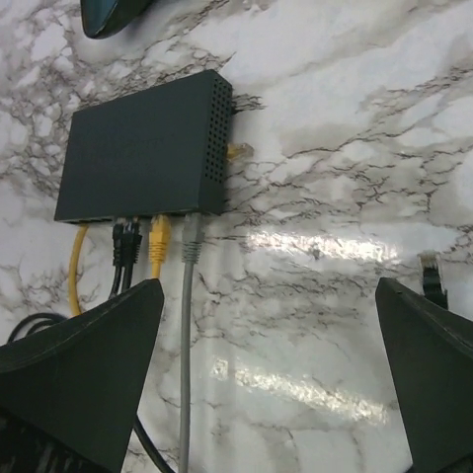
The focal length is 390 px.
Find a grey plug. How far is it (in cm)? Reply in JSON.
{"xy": [192, 247], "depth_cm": 26.1}
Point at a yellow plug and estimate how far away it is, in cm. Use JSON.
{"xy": [159, 236], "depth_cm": 27.1}
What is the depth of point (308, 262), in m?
0.26
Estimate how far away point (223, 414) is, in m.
0.27
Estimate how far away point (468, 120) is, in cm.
22.5
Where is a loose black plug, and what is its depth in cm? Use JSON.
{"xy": [433, 275], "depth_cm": 20.1}
